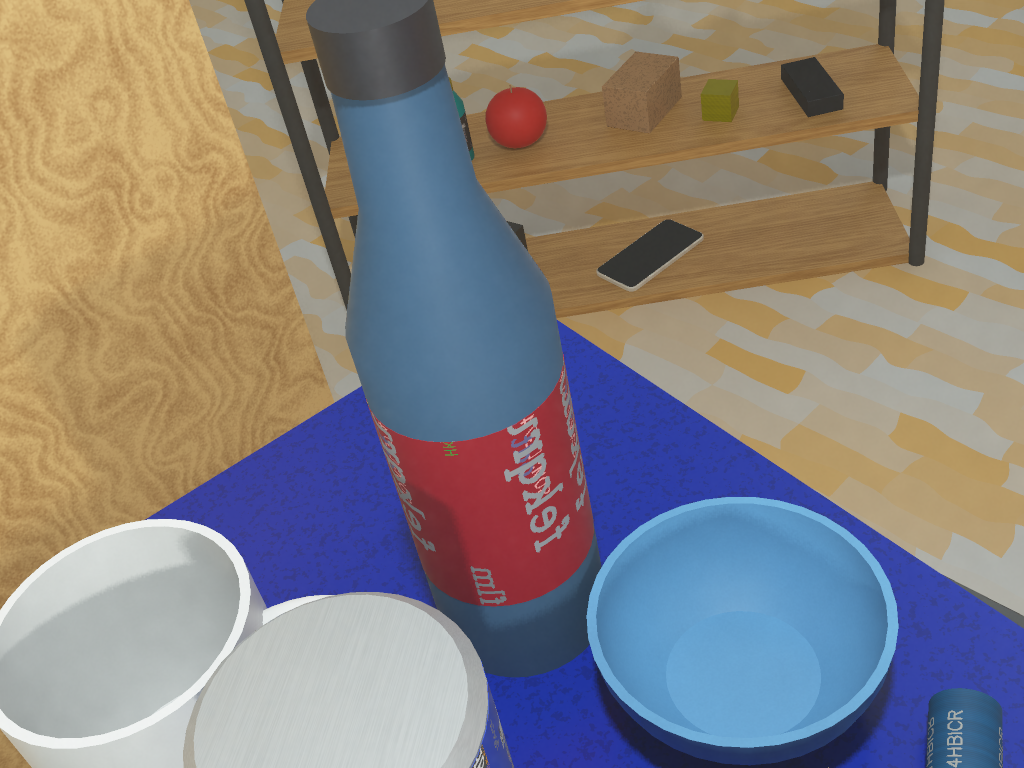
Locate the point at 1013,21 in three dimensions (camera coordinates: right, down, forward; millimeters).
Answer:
(879, -635, 2106)

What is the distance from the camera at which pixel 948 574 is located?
127.9cm

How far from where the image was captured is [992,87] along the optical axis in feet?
6.437

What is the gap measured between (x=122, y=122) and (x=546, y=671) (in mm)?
346

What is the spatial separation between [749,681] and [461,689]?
0.472 feet

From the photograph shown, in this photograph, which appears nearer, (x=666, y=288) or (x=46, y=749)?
(x=46, y=749)

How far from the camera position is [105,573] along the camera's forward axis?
38.0 cm

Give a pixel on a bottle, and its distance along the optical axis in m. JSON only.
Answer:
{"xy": [457, 350], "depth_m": 0.317}

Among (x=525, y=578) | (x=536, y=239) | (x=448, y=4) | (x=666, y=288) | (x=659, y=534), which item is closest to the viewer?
(x=525, y=578)

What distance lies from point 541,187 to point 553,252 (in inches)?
8.16

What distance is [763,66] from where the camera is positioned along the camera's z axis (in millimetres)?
1657

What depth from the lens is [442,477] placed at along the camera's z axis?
347mm

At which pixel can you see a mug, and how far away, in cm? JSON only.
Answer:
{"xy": [123, 643], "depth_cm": 39.8}

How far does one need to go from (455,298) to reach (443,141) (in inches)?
1.62

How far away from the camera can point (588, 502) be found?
1.286 feet

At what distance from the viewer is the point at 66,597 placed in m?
0.374

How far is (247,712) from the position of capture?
28.6 centimetres

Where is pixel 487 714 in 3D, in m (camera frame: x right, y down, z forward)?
(-0.006, 0.077, 0.280)

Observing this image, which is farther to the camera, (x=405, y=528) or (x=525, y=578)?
(x=405, y=528)
